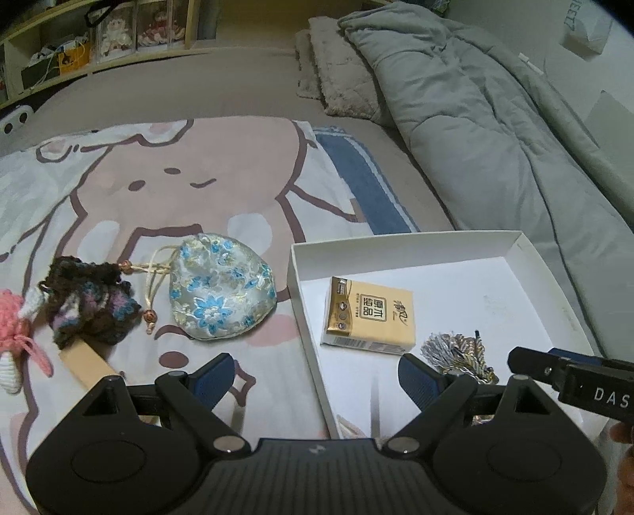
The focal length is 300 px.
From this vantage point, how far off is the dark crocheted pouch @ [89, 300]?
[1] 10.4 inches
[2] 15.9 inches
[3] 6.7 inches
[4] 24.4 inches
[3] 6.7 inches
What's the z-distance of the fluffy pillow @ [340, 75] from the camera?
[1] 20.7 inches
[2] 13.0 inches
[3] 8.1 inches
[1] 20.7 inches
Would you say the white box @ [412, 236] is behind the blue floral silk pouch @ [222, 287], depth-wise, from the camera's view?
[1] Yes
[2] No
[1] Yes
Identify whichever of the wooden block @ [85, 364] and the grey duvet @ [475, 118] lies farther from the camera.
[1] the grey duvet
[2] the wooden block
[1] the grey duvet
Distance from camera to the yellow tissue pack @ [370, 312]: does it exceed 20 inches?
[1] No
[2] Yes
[1] No
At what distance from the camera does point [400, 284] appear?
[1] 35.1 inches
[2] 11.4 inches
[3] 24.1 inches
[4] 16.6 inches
[2] 11.4 inches
